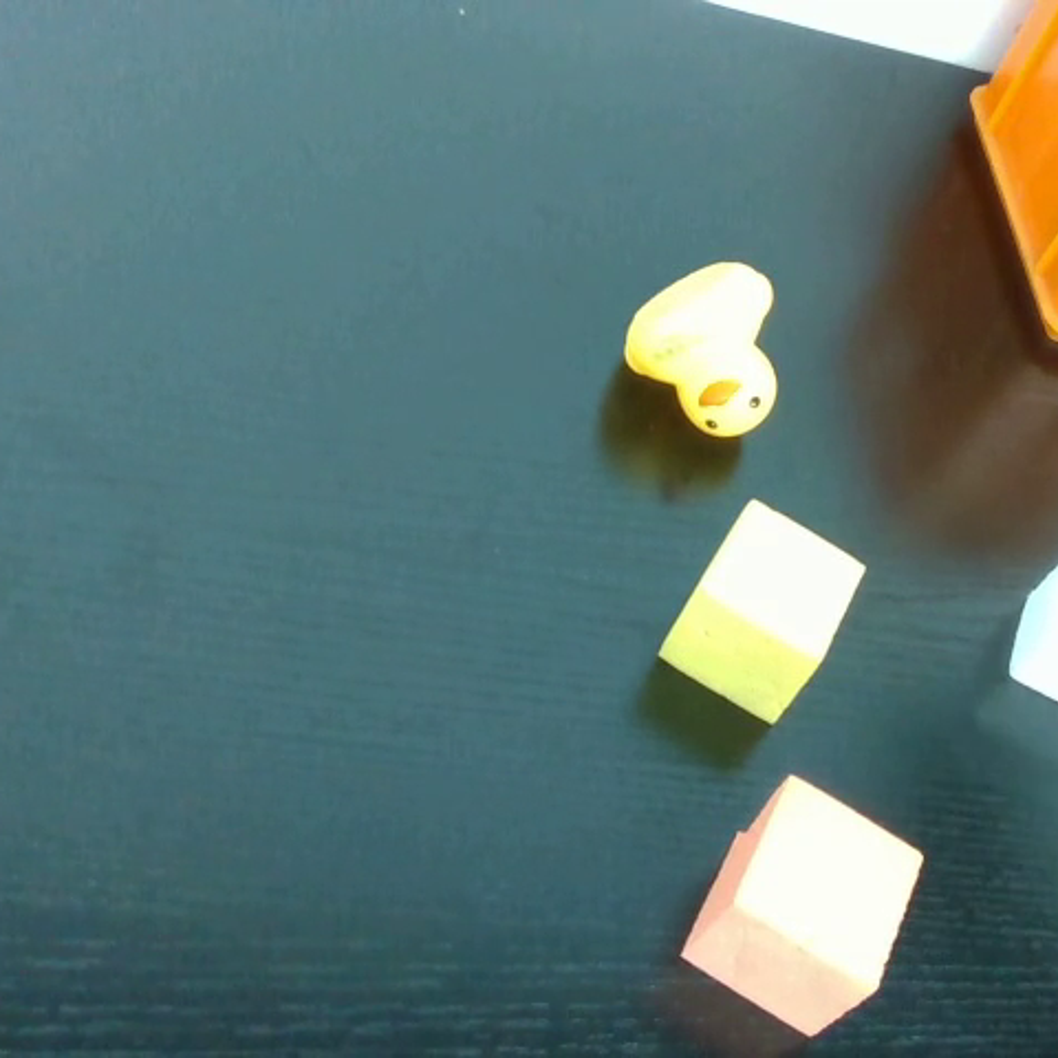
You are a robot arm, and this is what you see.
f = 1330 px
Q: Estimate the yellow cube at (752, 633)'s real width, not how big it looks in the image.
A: roughly 3.6 cm
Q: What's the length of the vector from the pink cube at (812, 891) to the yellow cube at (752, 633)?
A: roughly 7.1 cm
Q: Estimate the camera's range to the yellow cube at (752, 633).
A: roughly 33.7 cm
